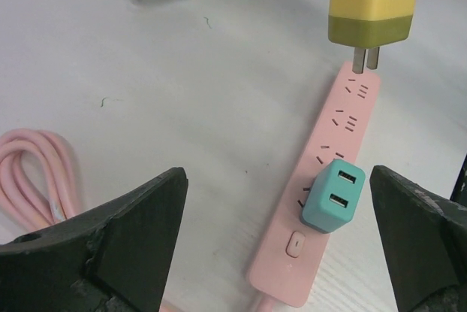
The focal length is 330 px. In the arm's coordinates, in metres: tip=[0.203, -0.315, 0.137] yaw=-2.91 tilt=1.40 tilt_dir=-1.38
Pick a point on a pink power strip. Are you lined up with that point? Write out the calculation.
Pink power strip: at (281, 276)
Going straight down, the gripper lands at: (245, 233)
Offset right in the picture ≈ 0.023 m
Offset up in the picture ≈ -0.033 m
Picture right, in the arm's axes = (cos(yaw), sin(yaw)) = (cos(-2.91), sin(-2.91)) = (-0.973, -0.230)
Picture up, in the arm's axes = (-sin(yaw), cos(yaw)) = (0.230, -0.973)
Move = offset right × picture right + offset up × picture up = 0.023 × (-0.973, -0.230) + (-0.033) × (0.230, -0.973) = (-0.030, 0.027) m
New position = tip + move = (0.203, -0.315) + (-0.030, 0.027) = (0.173, -0.288) m
Distance to move = √((-0.030)² + 0.027²) = 0.040 m
Lined up (within 0.02 m)? 0.040 ≥ 0.02, so no
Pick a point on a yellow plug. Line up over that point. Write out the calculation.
Yellow plug: at (372, 9)
Going straight down, the gripper lands at: (245, 233)
Offset right in the picture ≈ 0.030 m
Offset up in the picture ≈ 0.057 m
Picture right, in the arm's axes = (cos(yaw), sin(yaw)) = (cos(-2.91), sin(-2.91)) = (-0.973, -0.230)
Picture up, in the arm's axes = (-sin(yaw), cos(yaw)) = (0.230, -0.973)
Move = offset right × picture right + offset up × picture up = 0.030 × (-0.973, -0.230) + 0.057 × (0.230, -0.973) = (-0.016, -0.062) m
New position = tip + move = (0.203, -0.315) + (-0.016, -0.062) = (0.187, -0.377) m
Distance to move = √((-0.016)² + (-0.062)²) = 0.064 m
Already lined up (within 0.02 m)? 0.064 ≥ 0.02, so no
